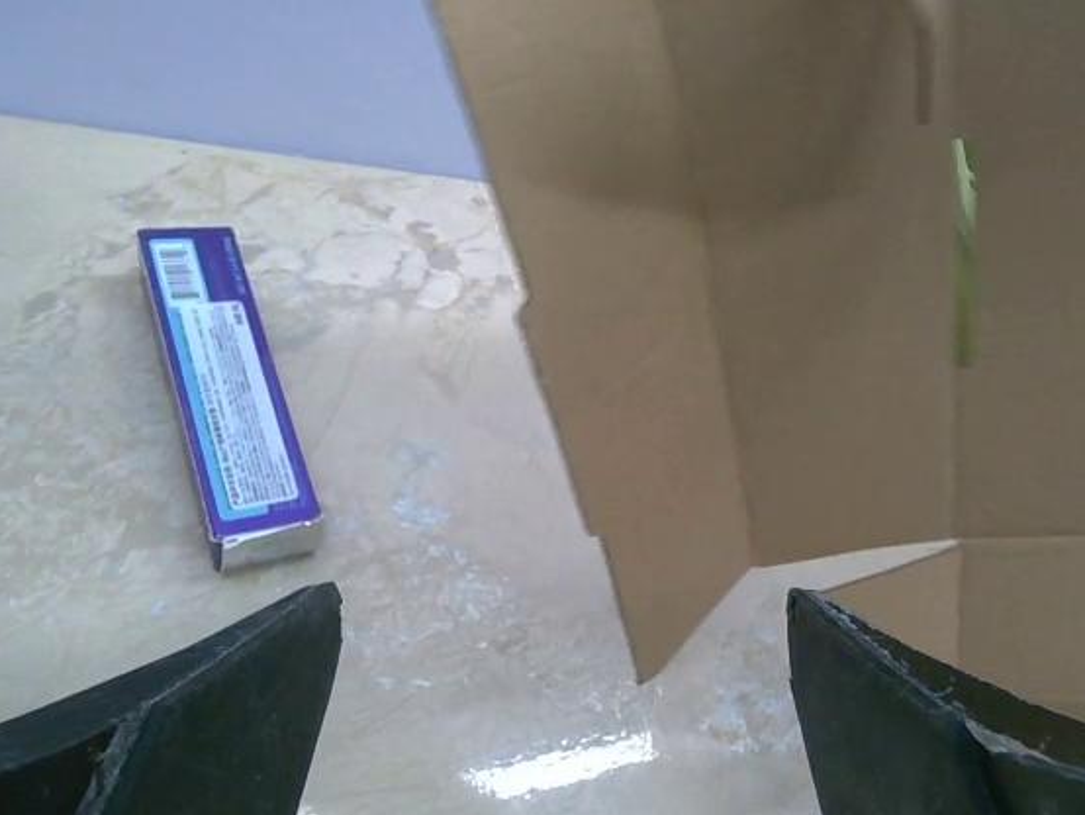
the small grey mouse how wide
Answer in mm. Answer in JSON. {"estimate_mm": null}
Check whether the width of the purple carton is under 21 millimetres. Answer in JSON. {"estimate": false}
